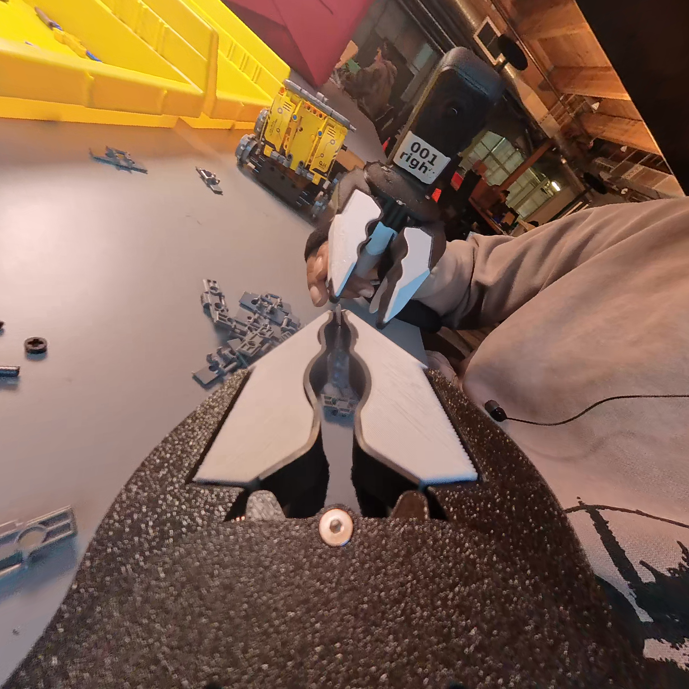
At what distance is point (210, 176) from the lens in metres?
0.31

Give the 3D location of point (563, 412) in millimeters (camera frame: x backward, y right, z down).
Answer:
(-236, 179, 56)

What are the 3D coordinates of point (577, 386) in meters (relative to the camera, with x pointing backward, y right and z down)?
(-0.238, 0.192, 0.035)

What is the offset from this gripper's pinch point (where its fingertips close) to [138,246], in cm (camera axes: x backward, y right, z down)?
(-5.4, -14.7, -5.5)

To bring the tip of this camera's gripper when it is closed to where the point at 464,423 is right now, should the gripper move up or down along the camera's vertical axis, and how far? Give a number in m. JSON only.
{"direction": "down", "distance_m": 0.036}

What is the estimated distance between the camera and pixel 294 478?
2.69 inches

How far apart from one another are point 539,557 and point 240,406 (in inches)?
2.91

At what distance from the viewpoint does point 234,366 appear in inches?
7.49

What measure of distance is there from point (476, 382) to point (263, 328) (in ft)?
0.77

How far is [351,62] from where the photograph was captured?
3288mm

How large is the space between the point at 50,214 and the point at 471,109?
0.28 metres

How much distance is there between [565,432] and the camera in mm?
228

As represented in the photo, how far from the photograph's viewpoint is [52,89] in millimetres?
196

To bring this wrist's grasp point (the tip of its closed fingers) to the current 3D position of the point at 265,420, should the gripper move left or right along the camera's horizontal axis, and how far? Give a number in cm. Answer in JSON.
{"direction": "left", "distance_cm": 2.1}

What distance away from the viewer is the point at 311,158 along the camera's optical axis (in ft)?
1.22

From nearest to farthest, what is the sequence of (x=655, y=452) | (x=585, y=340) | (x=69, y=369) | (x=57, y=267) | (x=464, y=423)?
(x=464, y=423) < (x=69, y=369) < (x=57, y=267) < (x=655, y=452) < (x=585, y=340)

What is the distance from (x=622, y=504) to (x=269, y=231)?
0.38 m

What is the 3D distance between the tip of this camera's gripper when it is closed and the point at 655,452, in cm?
22.2

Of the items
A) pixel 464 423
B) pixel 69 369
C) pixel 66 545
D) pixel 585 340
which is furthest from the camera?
pixel 585 340

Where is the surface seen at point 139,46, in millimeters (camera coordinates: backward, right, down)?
(-301, -213, -310)

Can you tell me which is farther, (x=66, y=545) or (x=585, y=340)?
(x=585, y=340)

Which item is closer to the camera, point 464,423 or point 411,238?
point 464,423

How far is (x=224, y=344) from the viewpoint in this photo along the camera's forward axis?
20.1 centimetres

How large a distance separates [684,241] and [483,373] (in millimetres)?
194

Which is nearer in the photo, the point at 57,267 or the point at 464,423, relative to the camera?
the point at 464,423

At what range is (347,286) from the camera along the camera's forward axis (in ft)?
0.88
